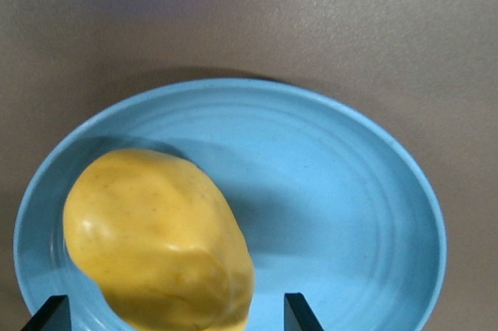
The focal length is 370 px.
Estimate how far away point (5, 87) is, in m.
0.16
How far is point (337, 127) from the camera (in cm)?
14.9
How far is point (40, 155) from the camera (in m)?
0.17
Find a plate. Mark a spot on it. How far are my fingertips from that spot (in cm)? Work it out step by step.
Where the fingertips would meet: at (177, 301), depth ≈ 16.4 cm
Plate: at (335, 207), depth ≈ 17.0 cm
Ahead = object depth − fingertip depth = 17.0 − 16.4 = 0.6 cm
Right of the fingertips ≈ 7.4 cm
Down from the fingertips ≈ -4.2 cm
Total distance = √(ahead² + right² + down²) = √(0.6² + 7.4² + (-4.2)²) = 8.5 cm
